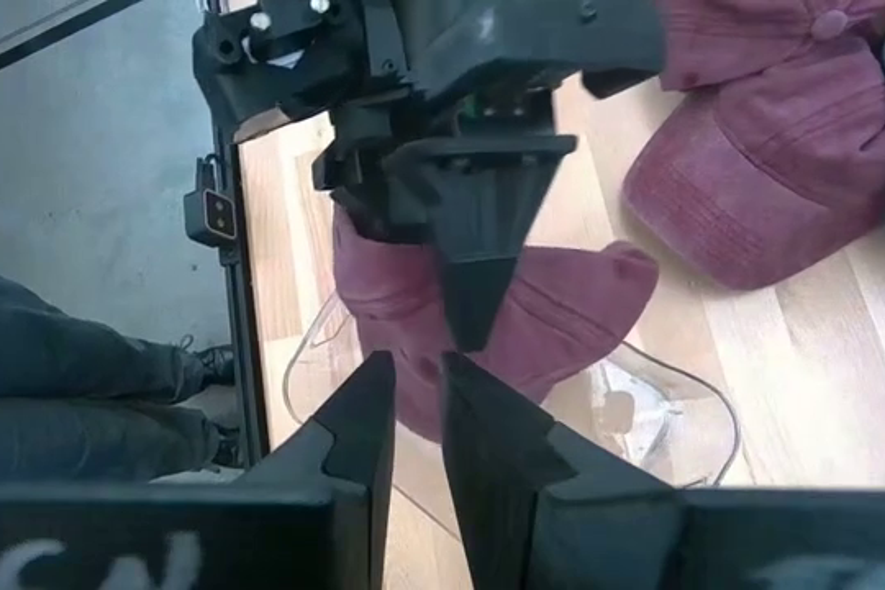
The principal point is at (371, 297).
Operator: How is the top button positioned relative to the gripper's fingertips? Answer with x, y, z in centimetres, where the camera axes are x right, y down, z forward.
Robot: (27.9, -18.6, 22.1)
Operator: Find x, y, z, in centimetres, such that the maroon hat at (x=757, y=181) is at the fingertip point plus (x, y, z) along the camera axes x right, y down, z forward.
Robot: (24.8, -9.4, 24.1)
